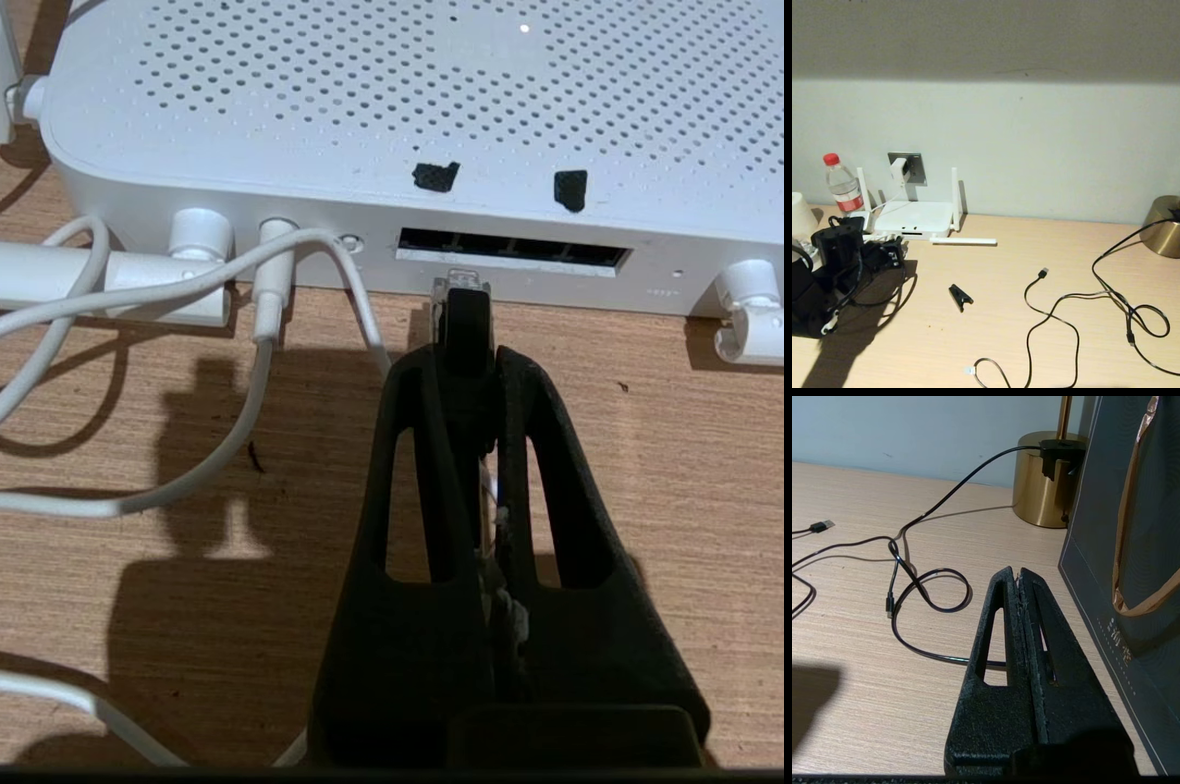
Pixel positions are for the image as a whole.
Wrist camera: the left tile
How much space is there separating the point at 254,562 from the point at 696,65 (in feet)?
0.572

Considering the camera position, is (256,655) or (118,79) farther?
(118,79)

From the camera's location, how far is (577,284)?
189 millimetres

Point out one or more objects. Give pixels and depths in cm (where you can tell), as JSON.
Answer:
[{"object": "router", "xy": [458, 120], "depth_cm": 17.6}, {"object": "ethernet cable", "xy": [464, 316]}]

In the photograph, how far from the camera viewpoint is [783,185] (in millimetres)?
179

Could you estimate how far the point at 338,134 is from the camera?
0.170 metres

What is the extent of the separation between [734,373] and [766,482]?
3.2 centimetres

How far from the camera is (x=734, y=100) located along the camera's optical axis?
0.623 feet

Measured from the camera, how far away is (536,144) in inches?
6.88

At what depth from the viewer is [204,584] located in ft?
0.507

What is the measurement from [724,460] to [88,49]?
186 mm

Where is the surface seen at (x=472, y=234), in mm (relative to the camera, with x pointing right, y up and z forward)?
(20, 39, 179)

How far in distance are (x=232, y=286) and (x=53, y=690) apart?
105 mm

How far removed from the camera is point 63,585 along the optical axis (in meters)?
0.152

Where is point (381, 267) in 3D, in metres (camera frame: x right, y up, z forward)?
(-0.003, 0.031, 0.184)

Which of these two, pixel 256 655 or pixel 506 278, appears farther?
pixel 506 278

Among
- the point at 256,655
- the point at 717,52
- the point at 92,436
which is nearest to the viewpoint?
the point at 256,655

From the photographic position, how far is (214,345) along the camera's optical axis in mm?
184
